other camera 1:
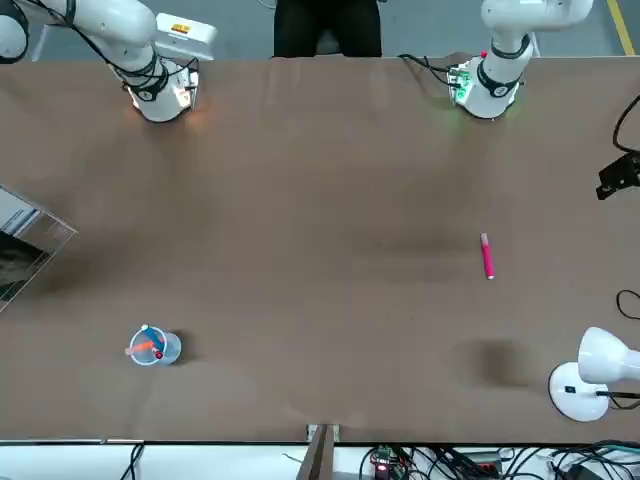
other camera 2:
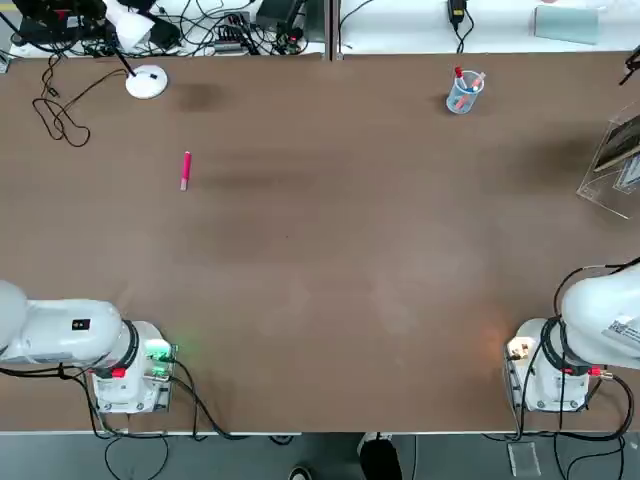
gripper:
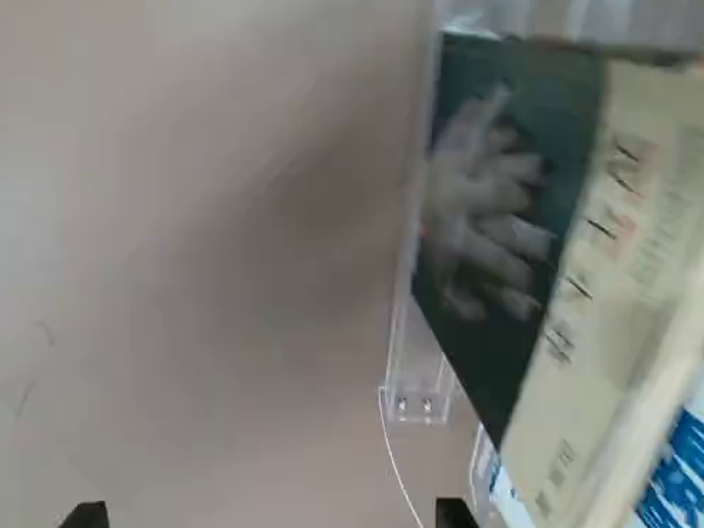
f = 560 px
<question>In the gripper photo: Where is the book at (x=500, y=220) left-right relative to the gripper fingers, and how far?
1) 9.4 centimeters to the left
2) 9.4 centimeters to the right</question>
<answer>2</answer>
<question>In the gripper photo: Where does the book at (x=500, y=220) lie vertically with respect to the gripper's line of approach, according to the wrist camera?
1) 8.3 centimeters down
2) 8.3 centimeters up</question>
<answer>2</answer>
